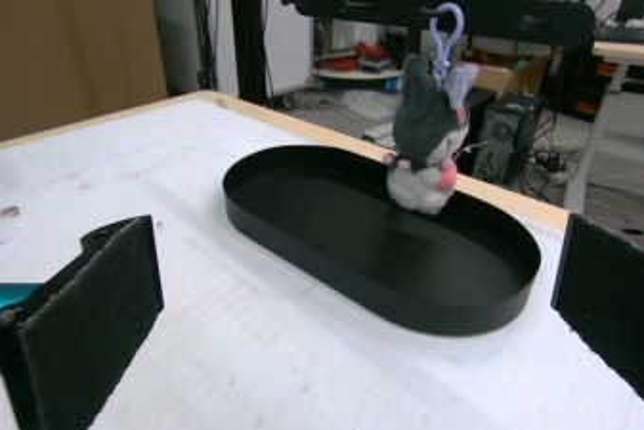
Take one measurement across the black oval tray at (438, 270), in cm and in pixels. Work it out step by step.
True span: about 28.9 cm
Opposite edges: (224, 183), (528, 294)
Span in the image = sqrt((528 - 224)^2 + (294 - 183)^2) = 324 px
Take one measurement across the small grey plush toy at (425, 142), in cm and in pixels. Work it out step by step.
True span: about 11.4 cm
Opposite edges: (410, 209), (439, 81)
Span in the image = sqrt((439 - 410)^2 + (209 - 81)^2) = 131 px
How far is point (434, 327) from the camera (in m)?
0.276
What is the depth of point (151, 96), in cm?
200.7
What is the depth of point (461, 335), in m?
0.279
